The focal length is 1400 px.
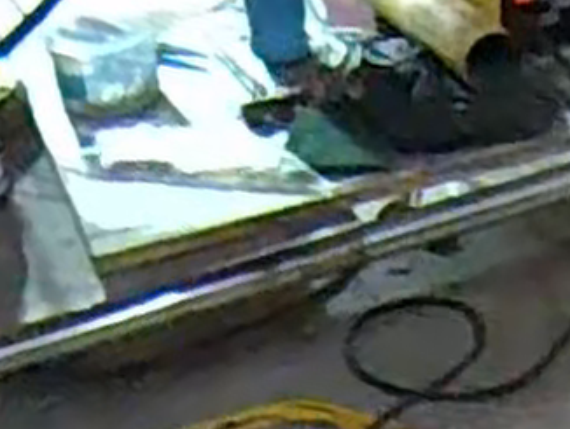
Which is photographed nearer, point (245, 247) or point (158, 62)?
point (245, 247)

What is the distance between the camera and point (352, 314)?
5.129 feet

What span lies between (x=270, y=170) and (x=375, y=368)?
0.255m

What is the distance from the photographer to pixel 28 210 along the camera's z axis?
1.405m

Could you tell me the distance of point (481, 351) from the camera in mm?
1478

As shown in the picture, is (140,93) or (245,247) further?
(140,93)

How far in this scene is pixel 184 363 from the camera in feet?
4.792

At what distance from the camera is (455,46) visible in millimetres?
1355

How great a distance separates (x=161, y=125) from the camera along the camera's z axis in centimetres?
153.1

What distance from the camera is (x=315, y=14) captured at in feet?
5.444

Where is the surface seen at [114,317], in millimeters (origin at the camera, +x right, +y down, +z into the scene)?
(-152, 92, 1252)

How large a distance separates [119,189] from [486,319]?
425mm

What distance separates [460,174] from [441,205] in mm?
36

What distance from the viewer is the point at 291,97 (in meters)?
1.487

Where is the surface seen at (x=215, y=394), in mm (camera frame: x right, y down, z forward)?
(-73, 191, 1478)

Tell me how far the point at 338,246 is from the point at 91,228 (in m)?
0.237

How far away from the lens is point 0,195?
143.2 centimetres

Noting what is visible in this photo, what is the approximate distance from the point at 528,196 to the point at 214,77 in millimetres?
404

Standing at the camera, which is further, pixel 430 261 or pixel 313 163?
pixel 430 261

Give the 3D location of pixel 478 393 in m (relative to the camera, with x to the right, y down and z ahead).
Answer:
(0.200, 0.185, 1.432)

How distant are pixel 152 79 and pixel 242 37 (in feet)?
0.376
